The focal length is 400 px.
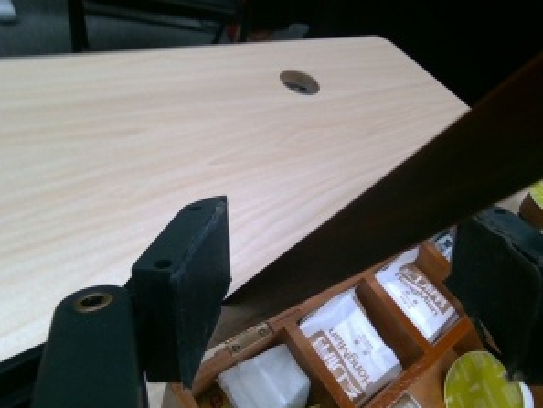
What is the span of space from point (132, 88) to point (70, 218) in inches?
6.25

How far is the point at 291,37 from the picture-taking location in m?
1.879

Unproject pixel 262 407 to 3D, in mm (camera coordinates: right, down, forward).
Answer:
(-4, 95, 186)

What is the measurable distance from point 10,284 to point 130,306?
21.8 centimetres

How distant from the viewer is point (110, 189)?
0.303 metres

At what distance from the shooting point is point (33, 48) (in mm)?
1385

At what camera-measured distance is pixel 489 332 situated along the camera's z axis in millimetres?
79

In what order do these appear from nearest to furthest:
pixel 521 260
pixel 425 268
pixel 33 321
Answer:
pixel 521 260 → pixel 33 321 → pixel 425 268

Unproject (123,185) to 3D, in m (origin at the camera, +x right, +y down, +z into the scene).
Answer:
(-0.110, -0.014, 0.309)

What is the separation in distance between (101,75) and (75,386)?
386 mm

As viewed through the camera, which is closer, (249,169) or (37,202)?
(37,202)

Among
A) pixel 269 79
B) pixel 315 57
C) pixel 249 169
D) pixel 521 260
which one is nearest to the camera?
pixel 521 260

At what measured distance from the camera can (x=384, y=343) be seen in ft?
0.763

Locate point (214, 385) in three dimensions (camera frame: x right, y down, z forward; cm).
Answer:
(-2.7, 8.8, 19.4)

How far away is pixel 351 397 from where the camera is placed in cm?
21.3

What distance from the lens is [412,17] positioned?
1.168 m

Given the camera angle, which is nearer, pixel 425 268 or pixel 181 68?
pixel 425 268

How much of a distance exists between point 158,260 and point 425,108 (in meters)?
0.516

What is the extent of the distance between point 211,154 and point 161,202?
0.069 metres

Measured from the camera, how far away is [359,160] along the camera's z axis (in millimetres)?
406

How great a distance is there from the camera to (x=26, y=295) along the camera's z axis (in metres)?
0.240

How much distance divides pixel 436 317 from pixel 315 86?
0.318 meters

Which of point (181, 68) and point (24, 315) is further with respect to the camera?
point (181, 68)
